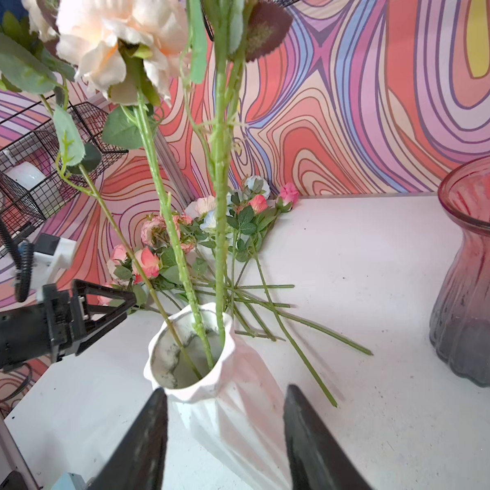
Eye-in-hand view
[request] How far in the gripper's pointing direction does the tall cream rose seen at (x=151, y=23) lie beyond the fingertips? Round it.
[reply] 12 cm in the pointing direction.
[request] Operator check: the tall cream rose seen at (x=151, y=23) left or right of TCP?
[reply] Left, no doubt.
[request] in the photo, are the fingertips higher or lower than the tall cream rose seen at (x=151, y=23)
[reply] The fingertips are lower in the photo.
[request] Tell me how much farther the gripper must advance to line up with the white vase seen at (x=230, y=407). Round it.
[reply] 6 cm from the fingertips.
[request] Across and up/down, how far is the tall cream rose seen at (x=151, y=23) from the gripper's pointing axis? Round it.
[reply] It's 3 cm left and 12 cm up.
